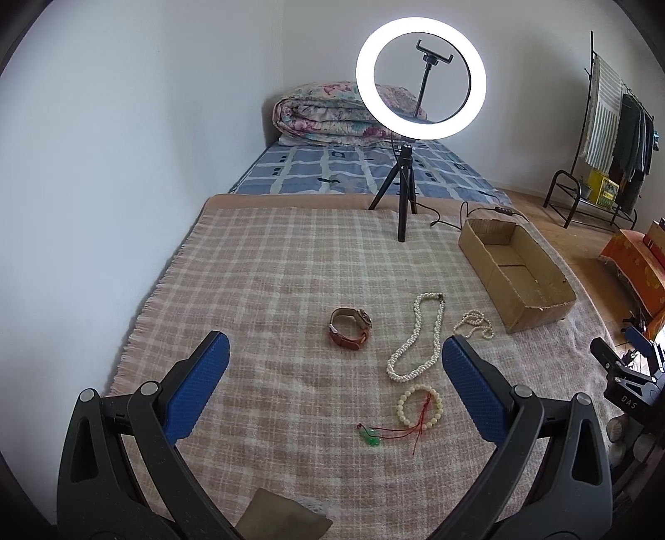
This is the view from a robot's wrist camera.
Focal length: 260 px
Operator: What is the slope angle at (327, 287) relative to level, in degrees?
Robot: 0
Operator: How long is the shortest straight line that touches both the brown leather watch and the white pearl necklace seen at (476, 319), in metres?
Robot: 0.136
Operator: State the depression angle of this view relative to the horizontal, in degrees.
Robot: 43
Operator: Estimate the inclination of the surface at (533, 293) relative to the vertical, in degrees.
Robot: 82
